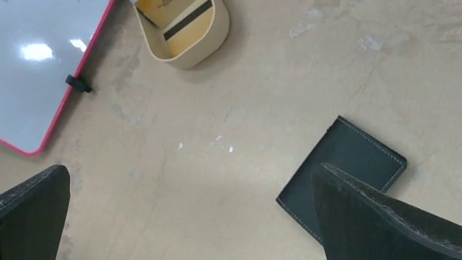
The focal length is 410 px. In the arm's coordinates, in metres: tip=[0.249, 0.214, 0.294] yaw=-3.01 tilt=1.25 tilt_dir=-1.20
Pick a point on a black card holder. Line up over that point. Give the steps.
Black card holder: at (349, 149)
Going straight down, the gripper lands at: (369, 216)
Error right in the image ≈ -0.007 m
Error up in the image ≈ 0.060 m
Image right, in the arm's axes = (cos(yaw), sin(yaw)) = (cos(-3.01), sin(-3.01)) = (-0.991, -0.131)
Image up, in the arm's axes = (-sin(yaw), cos(yaw)) = (0.131, -0.991)
Move = error right × image right + error up × image up = -0.007 × (-0.991, -0.131) + 0.060 × (0.131, -0.991) = (0.015, -0.059) m
Goal = tip + move = (0.249, 0.214) + (0.015, -0.059) = (0.264, 0.155) m
Distance to move = √(0.015² + (-0.059)²) = 0.061 m
Lined up already (within 0.02 m)? 0.061 ≥ 0.02, so no
